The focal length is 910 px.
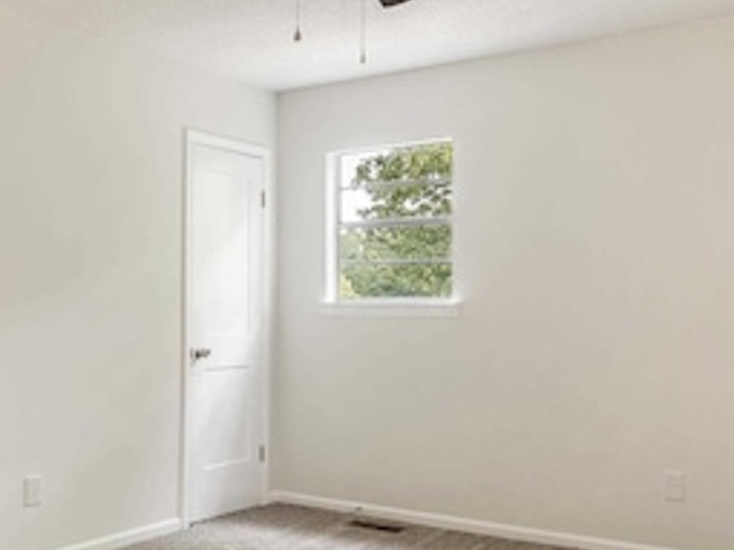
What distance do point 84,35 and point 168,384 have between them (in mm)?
1792

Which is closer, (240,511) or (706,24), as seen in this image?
(706,24)

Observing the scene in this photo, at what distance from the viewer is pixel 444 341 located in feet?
16.2

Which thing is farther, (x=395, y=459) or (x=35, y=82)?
(x=395, y=459)

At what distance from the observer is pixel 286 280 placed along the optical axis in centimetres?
550

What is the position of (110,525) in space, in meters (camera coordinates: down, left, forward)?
(1.23, 1.26, 4.32)

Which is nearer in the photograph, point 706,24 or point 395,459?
point 706,24

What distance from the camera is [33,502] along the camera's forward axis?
3.93 meters

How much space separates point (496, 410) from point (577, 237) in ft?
3.20

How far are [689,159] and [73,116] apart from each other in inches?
113

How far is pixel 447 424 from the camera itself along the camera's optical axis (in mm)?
4899

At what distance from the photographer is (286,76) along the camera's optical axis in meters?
5.18

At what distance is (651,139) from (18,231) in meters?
2.94

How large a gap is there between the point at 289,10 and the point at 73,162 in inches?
48.6

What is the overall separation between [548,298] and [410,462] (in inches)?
47.0

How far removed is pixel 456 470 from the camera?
15.9 ft

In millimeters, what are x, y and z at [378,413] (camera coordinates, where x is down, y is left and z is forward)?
(785, -55, 5120)

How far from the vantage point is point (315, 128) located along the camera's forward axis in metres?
5.42

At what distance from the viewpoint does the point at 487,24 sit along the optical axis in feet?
14.0

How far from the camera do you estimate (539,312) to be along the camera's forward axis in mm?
4653

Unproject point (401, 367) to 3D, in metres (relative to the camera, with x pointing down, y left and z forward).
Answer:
(0.52, -0.18, 5.06)
